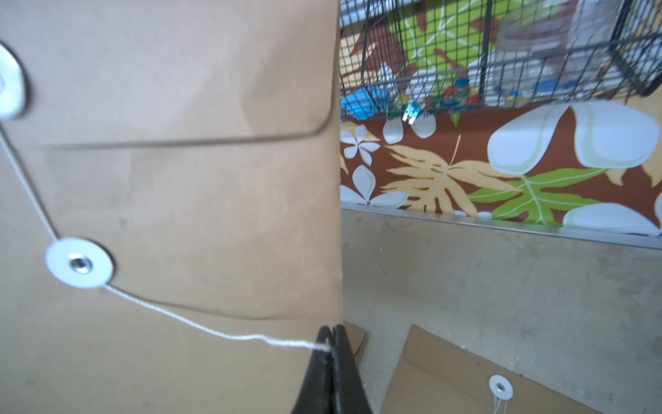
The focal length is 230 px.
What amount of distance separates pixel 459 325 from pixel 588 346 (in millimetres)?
143

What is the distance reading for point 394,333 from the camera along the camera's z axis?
37.6 cm

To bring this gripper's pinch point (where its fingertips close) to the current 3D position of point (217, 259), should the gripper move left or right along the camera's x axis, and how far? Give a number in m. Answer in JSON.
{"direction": "left", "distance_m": 0.051}

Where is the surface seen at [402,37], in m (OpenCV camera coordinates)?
(0.112, -0.244, 0.359)

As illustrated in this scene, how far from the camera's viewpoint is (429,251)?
46.0 centimetres

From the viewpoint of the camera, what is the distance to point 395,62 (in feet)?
1.265

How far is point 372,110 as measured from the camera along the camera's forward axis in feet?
1.023

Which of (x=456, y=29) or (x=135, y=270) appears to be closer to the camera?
(x=135, y=270)

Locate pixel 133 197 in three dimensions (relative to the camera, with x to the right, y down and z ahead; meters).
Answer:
(-0.085, -0.004, 0.101)

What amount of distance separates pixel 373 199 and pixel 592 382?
17.77 inches

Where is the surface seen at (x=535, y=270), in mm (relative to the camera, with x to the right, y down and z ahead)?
(332, 97, 374)

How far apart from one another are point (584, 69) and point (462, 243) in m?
0.316

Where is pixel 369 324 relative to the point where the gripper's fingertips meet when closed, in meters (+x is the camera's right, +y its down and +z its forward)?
(0.068, 0.138, 0.302)

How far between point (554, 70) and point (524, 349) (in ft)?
1.033

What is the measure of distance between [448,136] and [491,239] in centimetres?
19.9

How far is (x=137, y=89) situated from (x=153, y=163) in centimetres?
2.7

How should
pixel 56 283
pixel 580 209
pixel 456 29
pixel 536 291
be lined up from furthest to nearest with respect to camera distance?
pixel 580 209 > pixel 536 291 > pixel 456 29 > pixel 56 283

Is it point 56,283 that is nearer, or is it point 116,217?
point 116,217

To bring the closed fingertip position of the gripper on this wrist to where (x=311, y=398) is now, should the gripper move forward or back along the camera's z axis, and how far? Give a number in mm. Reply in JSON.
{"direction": "back", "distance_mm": 34}

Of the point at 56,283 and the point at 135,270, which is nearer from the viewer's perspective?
the point at 135,270

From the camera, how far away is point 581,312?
0.318m

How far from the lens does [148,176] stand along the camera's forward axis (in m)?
0.097

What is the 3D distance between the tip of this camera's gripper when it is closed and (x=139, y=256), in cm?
9.5

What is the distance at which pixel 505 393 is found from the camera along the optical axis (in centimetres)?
28.4

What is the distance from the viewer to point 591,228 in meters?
0.409

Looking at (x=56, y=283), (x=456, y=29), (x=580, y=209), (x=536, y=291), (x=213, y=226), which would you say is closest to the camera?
(x=213, y=226)

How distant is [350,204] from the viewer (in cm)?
65.3
